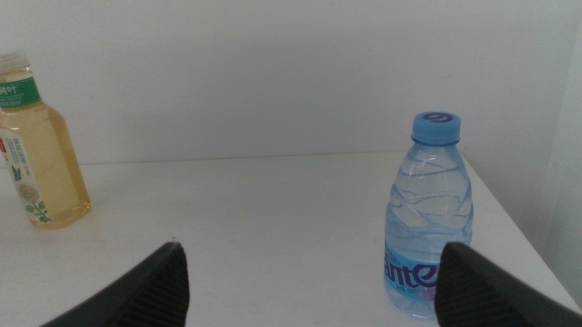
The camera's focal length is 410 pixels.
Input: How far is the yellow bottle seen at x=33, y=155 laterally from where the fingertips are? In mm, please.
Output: 293 millimetres to the left
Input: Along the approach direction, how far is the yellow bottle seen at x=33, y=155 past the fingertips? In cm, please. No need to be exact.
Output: 33 centimetres
